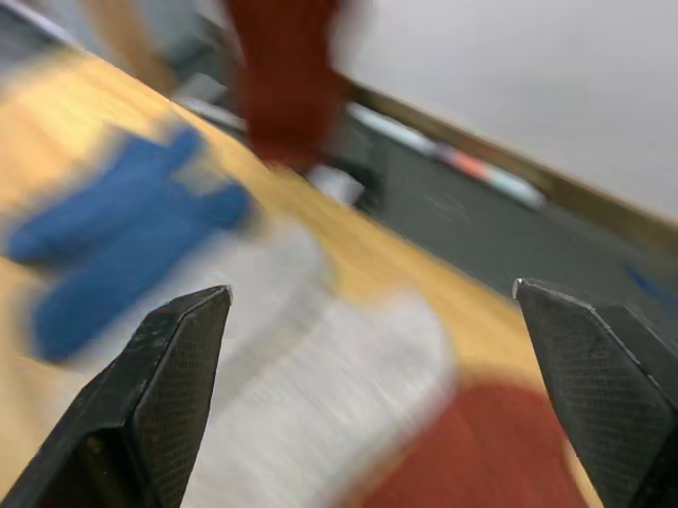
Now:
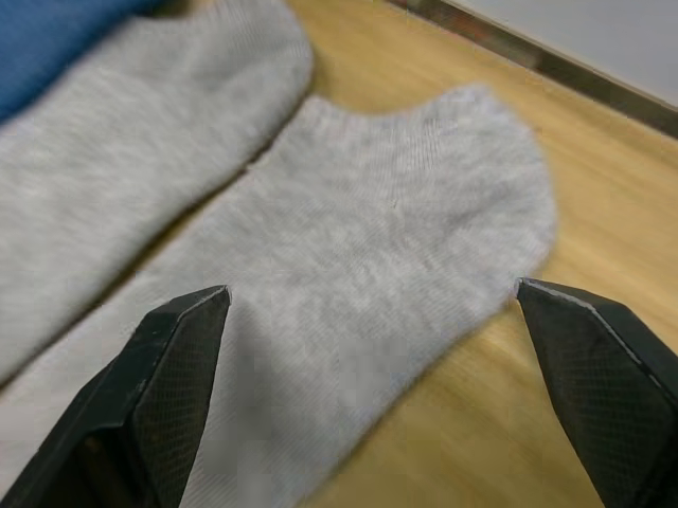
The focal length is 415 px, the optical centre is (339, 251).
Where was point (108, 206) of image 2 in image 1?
hidden
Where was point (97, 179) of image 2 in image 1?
hidden
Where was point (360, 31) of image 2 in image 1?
[346, 223]
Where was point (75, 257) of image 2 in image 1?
hidden
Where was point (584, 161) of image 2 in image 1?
[470, 313]
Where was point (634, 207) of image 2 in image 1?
[496, 343]
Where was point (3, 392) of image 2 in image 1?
hidden
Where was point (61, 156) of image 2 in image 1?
hidden
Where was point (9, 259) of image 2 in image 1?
hidden
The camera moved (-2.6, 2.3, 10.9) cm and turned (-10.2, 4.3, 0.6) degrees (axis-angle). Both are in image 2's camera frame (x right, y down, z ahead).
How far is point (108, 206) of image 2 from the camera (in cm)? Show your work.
Match in image 1: hidden, so can't triangulate
Depth by eye: about 13.8 cm
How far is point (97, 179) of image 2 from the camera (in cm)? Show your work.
Match in image 1: hidden, so can't triangulate
Depth by eye: about 14.1 cm
